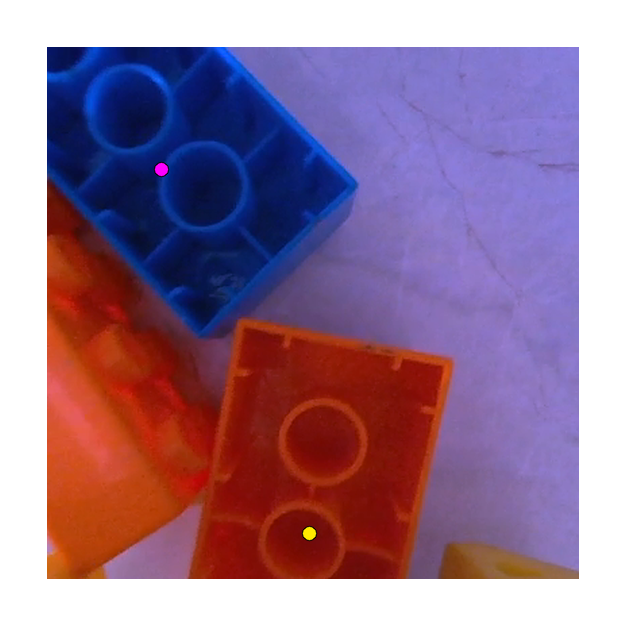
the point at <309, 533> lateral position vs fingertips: Right: 0.6 cm
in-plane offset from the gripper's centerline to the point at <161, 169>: Left: 1.8 cm / up: 6.4 cm
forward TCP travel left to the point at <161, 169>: 2.2 cm
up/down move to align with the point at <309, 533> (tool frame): Up: 1.2 cm
